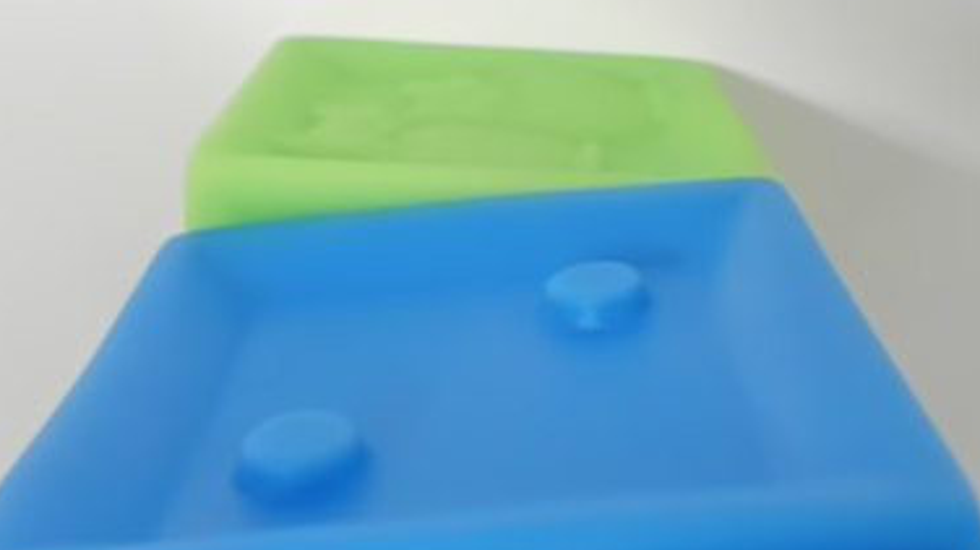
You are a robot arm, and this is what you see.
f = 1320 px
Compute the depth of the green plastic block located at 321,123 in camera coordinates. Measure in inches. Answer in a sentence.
Relative to the camera, the green plastic block located at 321,123 sits at a depth of 5.0 inches.
